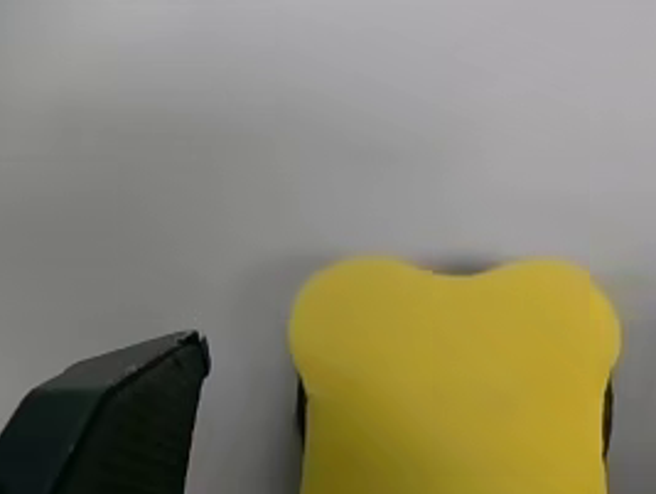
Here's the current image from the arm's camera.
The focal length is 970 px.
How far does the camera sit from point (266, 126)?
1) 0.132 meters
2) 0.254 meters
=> 1
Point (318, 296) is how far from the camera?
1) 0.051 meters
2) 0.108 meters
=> 2
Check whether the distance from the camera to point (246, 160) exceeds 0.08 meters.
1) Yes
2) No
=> 1
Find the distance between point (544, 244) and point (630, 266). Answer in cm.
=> 1.1 centimeters
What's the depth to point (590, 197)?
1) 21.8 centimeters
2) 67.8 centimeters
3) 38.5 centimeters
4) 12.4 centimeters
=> 4
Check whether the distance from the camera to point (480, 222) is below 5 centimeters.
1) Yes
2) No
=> 2
